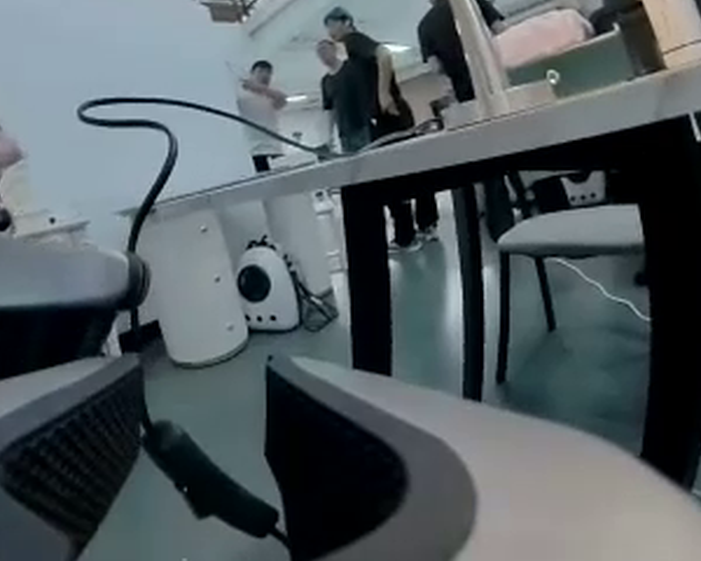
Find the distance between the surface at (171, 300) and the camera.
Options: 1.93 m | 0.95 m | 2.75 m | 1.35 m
1.35 m
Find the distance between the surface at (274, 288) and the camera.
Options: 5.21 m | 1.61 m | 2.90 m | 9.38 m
1.61 m
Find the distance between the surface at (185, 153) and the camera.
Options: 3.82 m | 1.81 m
1.81 m
